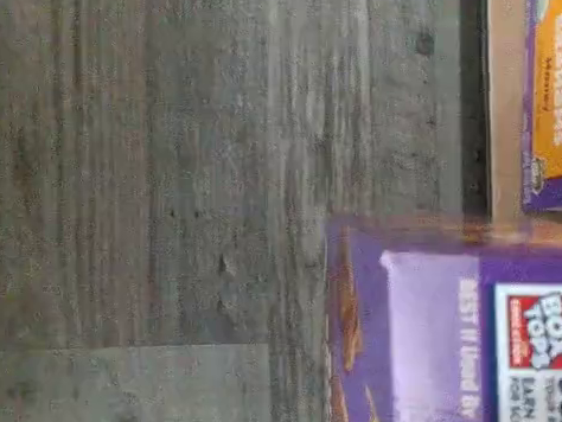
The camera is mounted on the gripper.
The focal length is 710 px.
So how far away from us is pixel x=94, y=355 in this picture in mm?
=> 488 mm.
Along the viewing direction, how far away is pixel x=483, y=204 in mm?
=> 505 mm.
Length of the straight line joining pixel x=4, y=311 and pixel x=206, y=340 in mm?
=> 135 mm.
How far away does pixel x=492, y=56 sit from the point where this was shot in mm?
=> 445 mm.
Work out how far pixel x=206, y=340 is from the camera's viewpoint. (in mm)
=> 493 mm.
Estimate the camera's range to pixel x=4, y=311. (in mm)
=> 486 mm.
